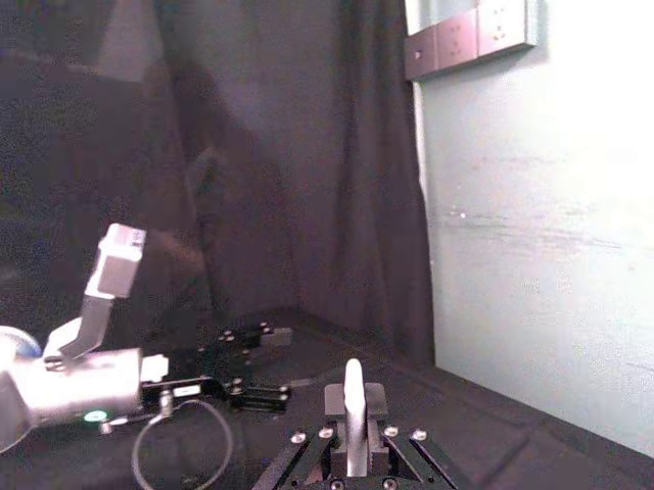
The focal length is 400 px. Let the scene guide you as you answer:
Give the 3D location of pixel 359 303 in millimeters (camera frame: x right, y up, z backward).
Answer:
(79, -138, -963)

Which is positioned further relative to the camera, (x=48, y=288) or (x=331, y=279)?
(x=331, y=279)

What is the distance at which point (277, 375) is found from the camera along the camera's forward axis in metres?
0.609

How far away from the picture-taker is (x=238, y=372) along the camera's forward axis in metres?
0.385

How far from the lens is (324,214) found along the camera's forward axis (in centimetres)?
90.5

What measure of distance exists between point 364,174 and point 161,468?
0.673m

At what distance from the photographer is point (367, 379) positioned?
57.2 cm

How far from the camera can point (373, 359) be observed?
0.629 m

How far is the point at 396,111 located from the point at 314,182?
24.0 centimetres

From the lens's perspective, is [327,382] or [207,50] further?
[207,50]

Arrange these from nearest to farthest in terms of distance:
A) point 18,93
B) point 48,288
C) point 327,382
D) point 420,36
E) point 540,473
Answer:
point 540,473 → point 327,382 → point 18,93 → point 48,288 → point 420,36

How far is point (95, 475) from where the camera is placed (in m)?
0.428

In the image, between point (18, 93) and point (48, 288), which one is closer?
point (18, 93)

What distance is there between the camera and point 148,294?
795 millimetres

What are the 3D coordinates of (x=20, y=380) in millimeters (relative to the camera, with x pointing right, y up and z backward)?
(-249, -110, -325)

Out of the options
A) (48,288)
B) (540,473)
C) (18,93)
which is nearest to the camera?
(540,473)

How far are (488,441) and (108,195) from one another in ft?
2.331

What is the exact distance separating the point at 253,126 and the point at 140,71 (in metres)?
0.222

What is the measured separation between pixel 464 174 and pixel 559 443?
567 mm

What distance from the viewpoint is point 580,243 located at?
684 mm

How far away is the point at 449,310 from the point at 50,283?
0.819 meters

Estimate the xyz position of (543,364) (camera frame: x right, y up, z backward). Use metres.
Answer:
(0.421, -0.231, -0.776)

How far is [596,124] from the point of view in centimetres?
63.4
